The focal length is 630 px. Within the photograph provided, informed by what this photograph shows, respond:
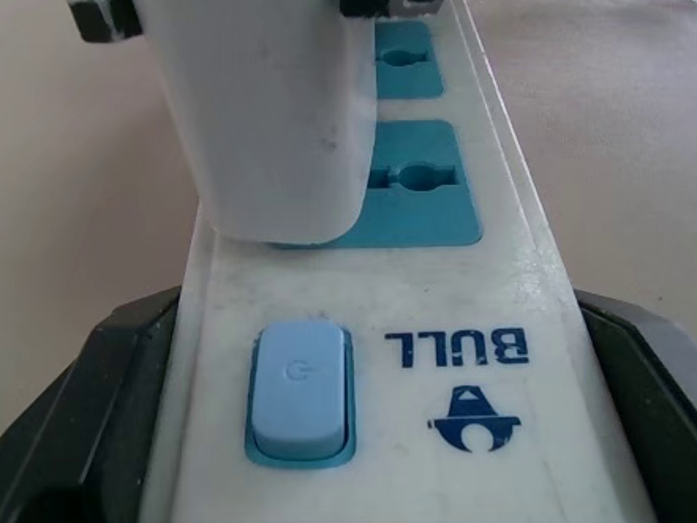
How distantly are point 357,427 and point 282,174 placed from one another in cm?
3.2

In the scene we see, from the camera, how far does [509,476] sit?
2.76 inches

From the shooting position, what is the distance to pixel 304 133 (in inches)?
2.84

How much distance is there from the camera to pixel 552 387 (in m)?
0.08

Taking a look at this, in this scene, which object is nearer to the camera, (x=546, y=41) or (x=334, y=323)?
(x=334, y=323)

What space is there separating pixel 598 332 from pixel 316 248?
0.04 meters

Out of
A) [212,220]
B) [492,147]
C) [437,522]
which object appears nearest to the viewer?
[437,522]

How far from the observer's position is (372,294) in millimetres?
88

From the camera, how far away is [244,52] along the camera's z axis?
0.06 meters

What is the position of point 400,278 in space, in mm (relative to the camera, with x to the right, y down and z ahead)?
(7, 3, 90)

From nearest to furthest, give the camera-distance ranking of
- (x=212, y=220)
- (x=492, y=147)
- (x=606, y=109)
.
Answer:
(x=212, y=220), (x=492, y=147), (x=606, y=109)

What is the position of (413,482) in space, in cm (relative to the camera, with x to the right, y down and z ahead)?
(0.7, 2.5, 7.0)

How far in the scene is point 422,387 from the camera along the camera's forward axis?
7.8cm

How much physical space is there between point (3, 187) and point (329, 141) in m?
0.12

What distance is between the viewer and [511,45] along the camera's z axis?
8.03 inches

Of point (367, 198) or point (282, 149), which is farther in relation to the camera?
point (367, 198)

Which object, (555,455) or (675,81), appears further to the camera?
(675,81)

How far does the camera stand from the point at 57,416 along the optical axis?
0.07 metres

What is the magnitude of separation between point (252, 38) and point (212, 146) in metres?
0.01

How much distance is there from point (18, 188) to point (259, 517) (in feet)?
0.40

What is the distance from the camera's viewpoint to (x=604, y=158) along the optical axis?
0.16 meters

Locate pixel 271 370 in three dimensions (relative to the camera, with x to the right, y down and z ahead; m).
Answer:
(-0.009, 0.013, 0.076)
